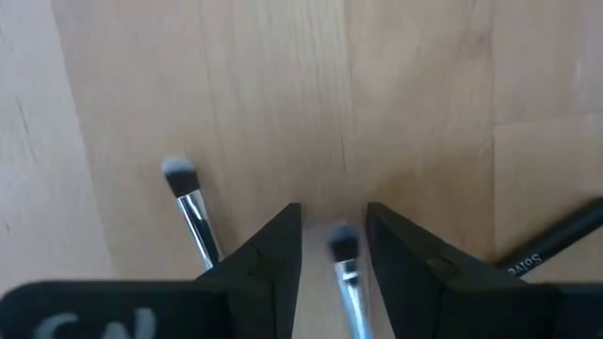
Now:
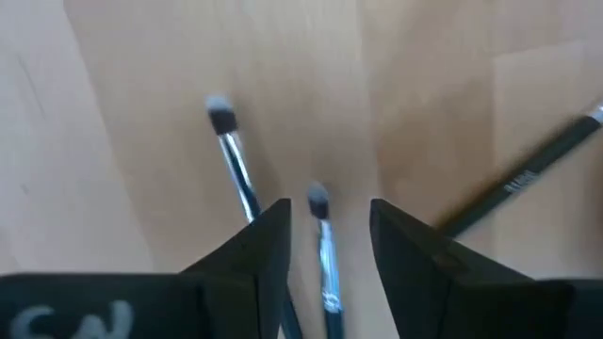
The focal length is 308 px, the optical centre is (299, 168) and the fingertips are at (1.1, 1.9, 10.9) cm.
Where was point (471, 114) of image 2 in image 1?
[470, 182]
